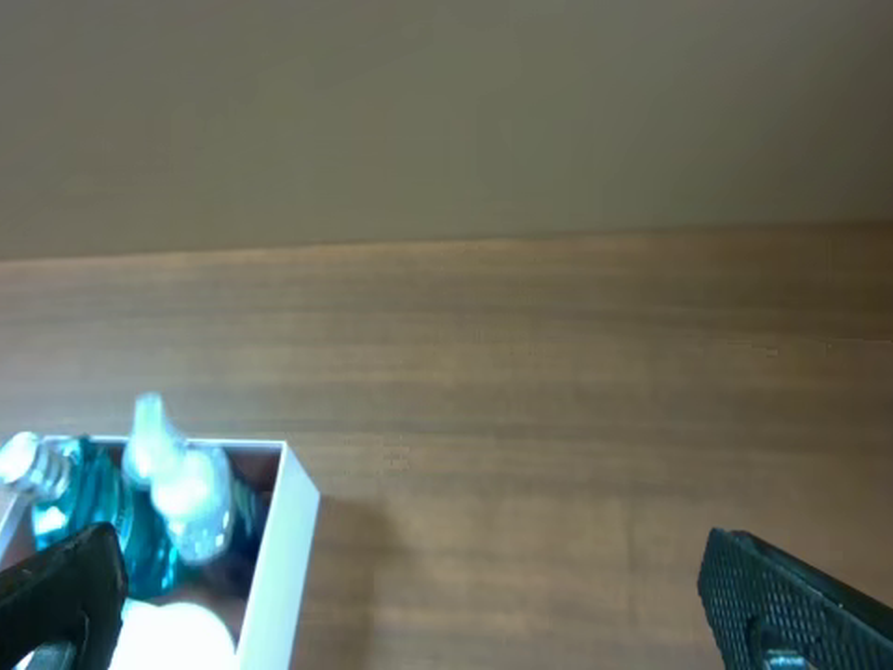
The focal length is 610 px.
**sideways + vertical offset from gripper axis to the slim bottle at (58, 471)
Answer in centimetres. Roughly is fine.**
Left: 22 cm, down: 15 cm.

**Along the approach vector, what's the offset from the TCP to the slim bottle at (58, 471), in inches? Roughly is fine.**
8 in.

